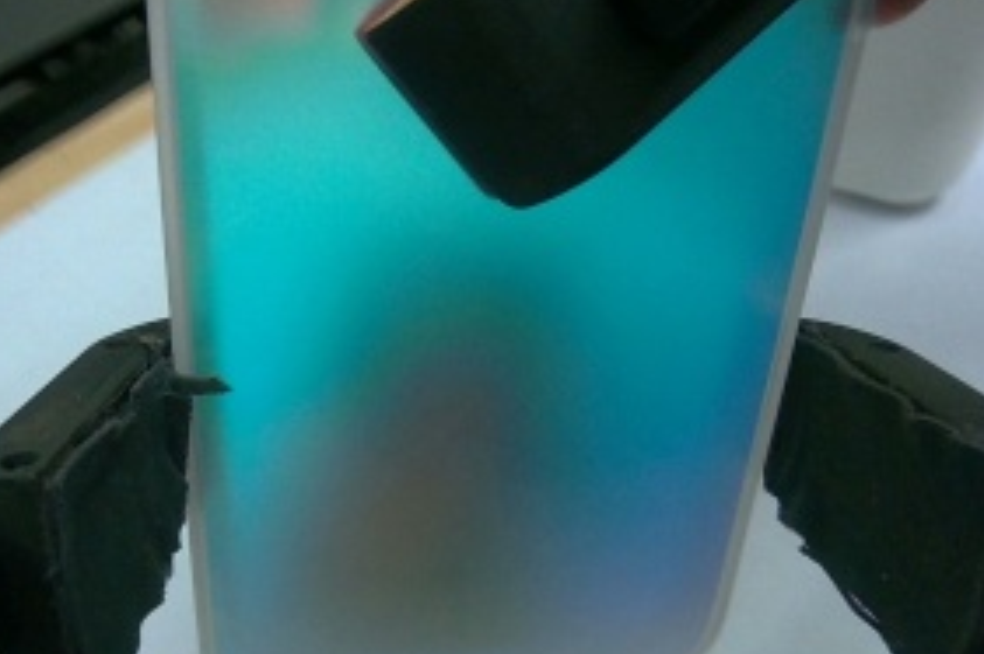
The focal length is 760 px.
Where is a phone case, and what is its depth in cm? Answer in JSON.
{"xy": [481, 438], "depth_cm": 8.9}
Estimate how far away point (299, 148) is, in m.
0.075
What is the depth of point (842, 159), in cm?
26.8
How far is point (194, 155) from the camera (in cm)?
7.5
